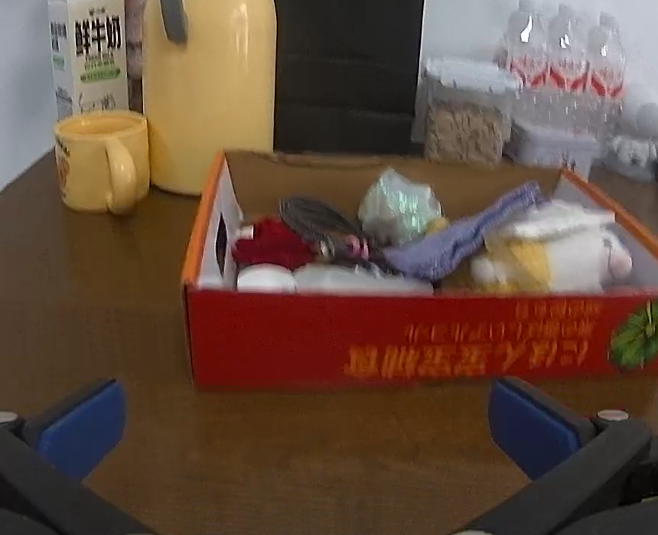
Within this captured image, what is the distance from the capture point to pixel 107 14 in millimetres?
567

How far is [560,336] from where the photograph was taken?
1.067 ft

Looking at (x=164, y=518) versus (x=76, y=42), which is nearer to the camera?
(x=164, y=518)

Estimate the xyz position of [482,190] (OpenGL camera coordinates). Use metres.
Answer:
(0.145, 0.072, -0.523)

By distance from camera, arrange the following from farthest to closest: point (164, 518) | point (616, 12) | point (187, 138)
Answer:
point (616, 12) > point (187, 138) > point (164, 518)

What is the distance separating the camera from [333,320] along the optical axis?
0.302 metres

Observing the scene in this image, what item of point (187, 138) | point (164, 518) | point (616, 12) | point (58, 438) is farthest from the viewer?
point (616, 12)

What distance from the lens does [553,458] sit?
0.105 m

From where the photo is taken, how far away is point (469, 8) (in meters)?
0.719

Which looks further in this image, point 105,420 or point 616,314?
point 616,314

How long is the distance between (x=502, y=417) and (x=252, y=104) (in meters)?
0.483

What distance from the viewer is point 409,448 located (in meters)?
0.296

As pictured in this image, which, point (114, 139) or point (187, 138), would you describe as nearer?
point (114, 139)

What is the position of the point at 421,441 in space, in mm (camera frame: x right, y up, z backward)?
(51, -95, -301)

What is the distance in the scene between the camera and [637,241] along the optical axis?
0.400 m

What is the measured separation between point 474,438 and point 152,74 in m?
0.443

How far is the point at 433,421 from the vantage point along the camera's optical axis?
1.038 ft

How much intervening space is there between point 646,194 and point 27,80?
0.923 m

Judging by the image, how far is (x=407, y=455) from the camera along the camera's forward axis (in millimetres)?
292

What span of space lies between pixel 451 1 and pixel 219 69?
0.383 m

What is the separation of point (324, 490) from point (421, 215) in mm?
258

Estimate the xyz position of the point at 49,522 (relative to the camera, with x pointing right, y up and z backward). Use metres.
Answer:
(-0.037, -0.034, -0.064)

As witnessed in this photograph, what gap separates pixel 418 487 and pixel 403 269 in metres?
0.182
